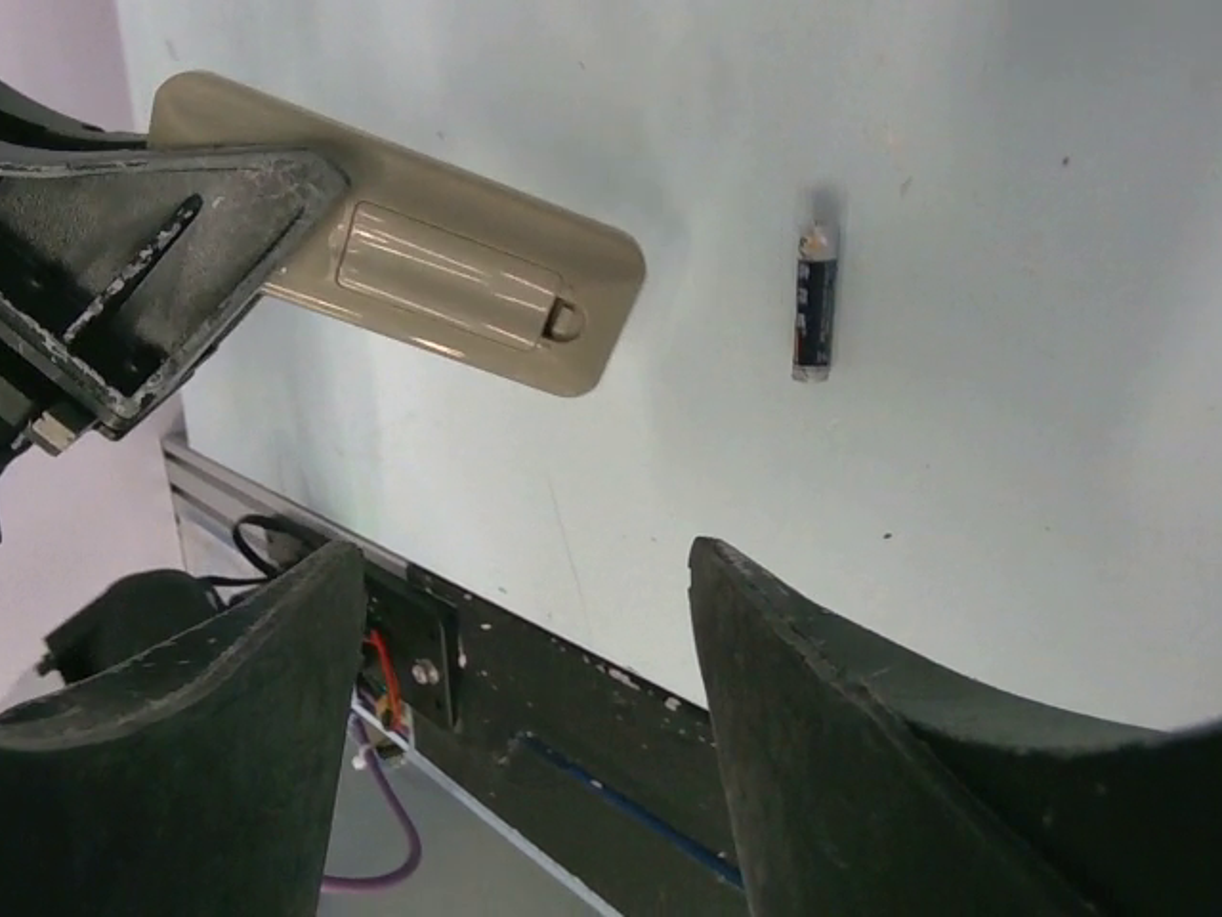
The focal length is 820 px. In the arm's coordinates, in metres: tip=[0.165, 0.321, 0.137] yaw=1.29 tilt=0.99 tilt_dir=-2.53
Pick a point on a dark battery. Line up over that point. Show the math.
Dark battery: pixel (818, 239)
Spot straight below the gripper: (875, 429)
Offset right in the picture: about -0.022 m
Offset up in the picture: about 0.049 m
Picture right, in the arm's axes = (cos(yaw), sin(yaw)) = (cos(1.29), sin(1.29)) = (0.277, 0.961)
Picture up, in the arm's axes = (-sin(yaw), cos(yaw)) = (-0.961, 0.277)
Move = offset right * picture right + offset up * picture up = -0.022 * (0.277, 0.961) + 0.049 * (-0.961, 0.277) = (-0.053, -0.008) m
Target = tip + move = (0.165, 0.321) + (-0.053, -0.008) = (0.112, 0.313) m
Length of the move = sqrt((-0.053)^2 + (-0.008)^2) = 0.054 m
Lined up before moving (within 0.02 m)? 0.054 >= 0.02, so no
